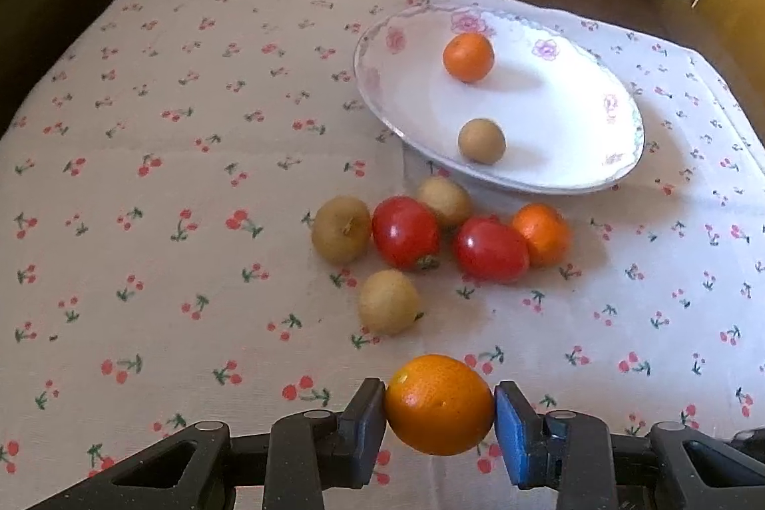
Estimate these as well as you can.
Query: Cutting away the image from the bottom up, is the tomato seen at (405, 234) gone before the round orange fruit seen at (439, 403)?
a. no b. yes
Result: a.
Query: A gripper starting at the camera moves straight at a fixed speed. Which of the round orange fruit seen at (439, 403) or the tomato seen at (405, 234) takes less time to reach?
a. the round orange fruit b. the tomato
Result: a.
